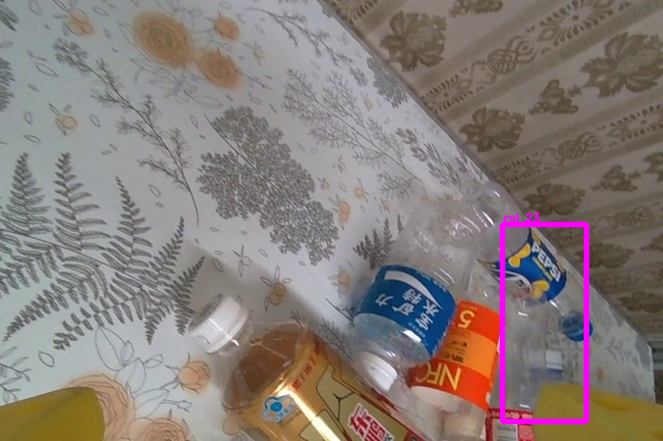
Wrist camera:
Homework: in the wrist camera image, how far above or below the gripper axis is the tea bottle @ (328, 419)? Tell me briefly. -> Should be 0.108 metres down.
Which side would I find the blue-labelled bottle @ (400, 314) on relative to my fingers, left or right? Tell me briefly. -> Confirmed: right.
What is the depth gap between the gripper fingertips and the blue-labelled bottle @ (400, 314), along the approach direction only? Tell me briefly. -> Roughly 0.176 metres ahead of the tips.
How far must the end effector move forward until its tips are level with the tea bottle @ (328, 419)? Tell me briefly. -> Still 0.095 metres.
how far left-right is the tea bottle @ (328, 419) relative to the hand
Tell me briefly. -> Estimate: 0.008 metres to the right.
